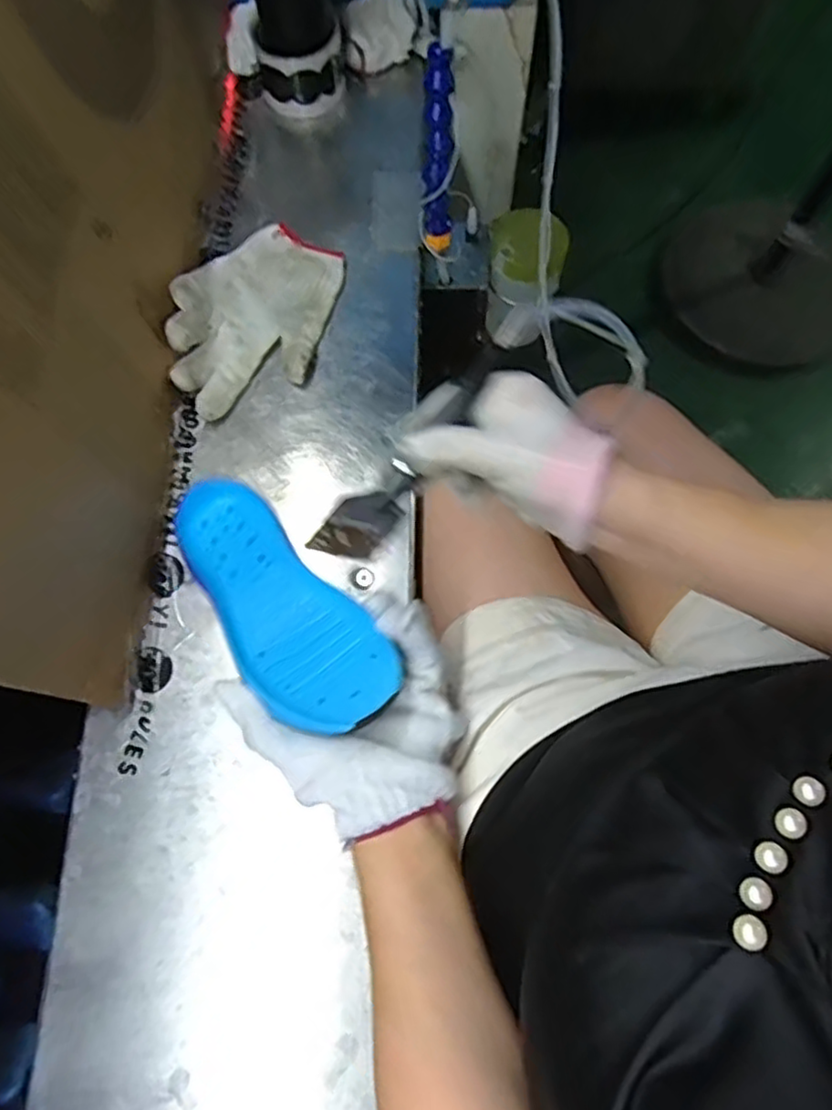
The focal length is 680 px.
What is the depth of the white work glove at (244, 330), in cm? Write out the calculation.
Opposite edges: (341, 254), (203, 420)
True size: about 18.4 cm
Size in pixels = sqrt((341 - 203)^2 + (420 - 254)^2) = 216 px
Distance = focal length * true size / size in pixels = 680 * 18.4 / 216 = 57.9 cm
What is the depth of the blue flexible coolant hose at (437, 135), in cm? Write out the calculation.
Opposite edges: (441, 45), (436, 253)
True size: about 17.4 cm
Size in pixels = sqrt((441 - 436)^2 + (253 - 45)^2) = 208 px
Distance = focal length * true size / size in pixels = 680 * 17.4 / 208 = 56.9 cm
